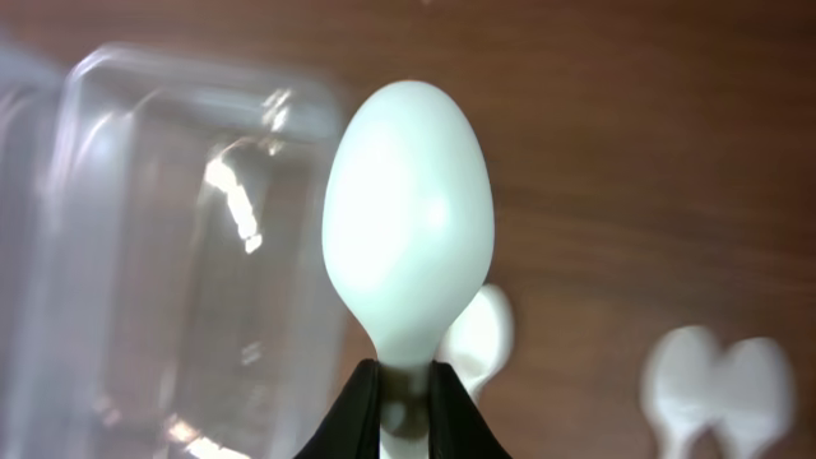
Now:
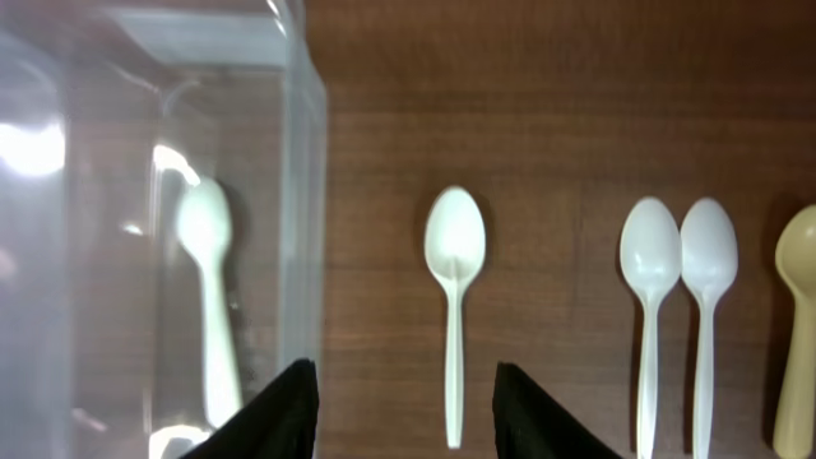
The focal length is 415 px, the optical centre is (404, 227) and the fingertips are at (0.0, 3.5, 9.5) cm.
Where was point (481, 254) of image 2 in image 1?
[495, 357]
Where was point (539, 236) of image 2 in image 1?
[565, 344]
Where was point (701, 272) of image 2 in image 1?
[740, 417]
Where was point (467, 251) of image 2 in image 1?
[485, 352]
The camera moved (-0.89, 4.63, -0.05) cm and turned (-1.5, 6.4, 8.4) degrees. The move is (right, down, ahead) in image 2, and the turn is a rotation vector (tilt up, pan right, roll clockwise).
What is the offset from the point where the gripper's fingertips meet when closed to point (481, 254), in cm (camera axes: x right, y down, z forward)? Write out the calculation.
Same point in image 1: (495, 357)
Lens distortion: small
Without the rotation = (495, 357) rotated by (1.5, -6.4, -8.4) degrees = (464, 332)
Parallax in y = 332 - 254 = 78 px
Pixels from centre = 332 - 227 = 105 px
Depth = (focal length · move down - pixels from centre · move ahead) / parallax = (415 · 4.63 - 105 · (-0.05)) / 78 = (1921.45 - (-5.25)) / 78 = 1926.7 / 78 = 24.7 cm
Right of the camera = (x - centre x) · depth / focal length = (481 - 404) · 24.7 / 415 = 4.6 cm
Down from the camera = (y - centre y) · depth / focal length = (254 - 227) · 24.7 / 415 = 1.6 cm
Offset = (right, down, depth) - fingertips = (4.6, 1.6, 24.7) - (0.0, 3.5, 9.5) = (4.6, -1.9, 15.2) cm
Would the fingertips close on that exact spot? no
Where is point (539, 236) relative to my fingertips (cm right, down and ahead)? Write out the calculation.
Same point in image 1: (565, 344)
Lens distortion: small
Without the rotation = (565, 344) rotated by (1.5, -6.4, -8.4) degrees = (527, 308)
Parallax in y = 308 - 236 = 72 px
Pixels from centre = 308 - 227 = 81 px
Depth = (focal length · move down - pixels from centre · move ahead) / parallax = (415 · 4.63 - 81 · (-0.05)) / 72 = (1921.45 - (-4.05)) / 72 = 1925.5 / 72 = 26.7 cm
Right of the camera = (x - centre x) · depth / focal length = (539 - 404) · 26.7 / 415 = 8.7 cm
Down from the camera = (y - centre y) · depth / focal length = (236 - 227) · 26.7 / 415 = 0.6 cm
Offset = (right, down, depth) - fingertips = (8.7, 0.6, 26.7) - (0.0, 3.5, 9.5) = (8.7, -2.9, 17.2) cm
Would the fingertips close on that exact spot? no
